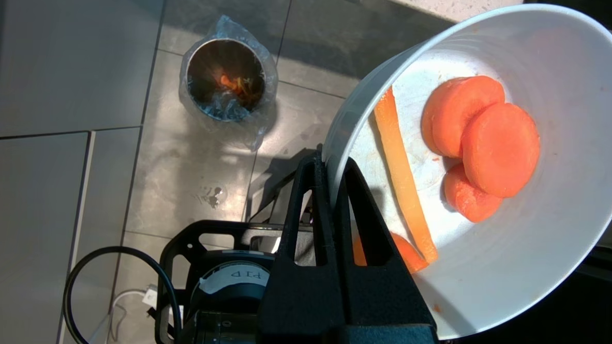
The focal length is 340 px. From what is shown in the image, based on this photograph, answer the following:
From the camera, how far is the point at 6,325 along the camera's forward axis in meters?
0.473

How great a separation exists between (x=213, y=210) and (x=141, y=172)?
252mm

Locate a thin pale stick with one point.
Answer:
(401, 170)

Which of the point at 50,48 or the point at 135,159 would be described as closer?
the point at 50,48

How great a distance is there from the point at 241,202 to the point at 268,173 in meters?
0.130

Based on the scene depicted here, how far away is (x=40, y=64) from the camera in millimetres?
425

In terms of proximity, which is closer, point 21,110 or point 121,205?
point 21,110

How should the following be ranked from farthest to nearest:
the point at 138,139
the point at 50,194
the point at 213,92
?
the point at 138,139 > the point at 213,92 > the point at 50,194

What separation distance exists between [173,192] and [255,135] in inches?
15.11

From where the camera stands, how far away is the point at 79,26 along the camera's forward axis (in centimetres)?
49.4

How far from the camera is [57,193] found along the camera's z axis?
0.539 metres

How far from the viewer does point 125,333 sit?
1108mm

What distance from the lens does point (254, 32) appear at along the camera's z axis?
3.337 feet

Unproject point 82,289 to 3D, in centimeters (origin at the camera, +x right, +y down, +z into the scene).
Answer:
(-52.7, 27.6, 75.2)

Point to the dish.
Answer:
(535, 258)

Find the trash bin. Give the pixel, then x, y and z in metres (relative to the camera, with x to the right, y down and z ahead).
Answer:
(227,76), at (-0.213, -0.250, 0.881)

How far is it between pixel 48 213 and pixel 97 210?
0.221 m

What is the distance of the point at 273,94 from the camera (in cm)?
82.8

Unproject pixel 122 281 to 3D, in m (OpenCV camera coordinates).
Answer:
(-0.614, 0.365, 1.075)

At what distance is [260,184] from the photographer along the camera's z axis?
111.1 centimetres
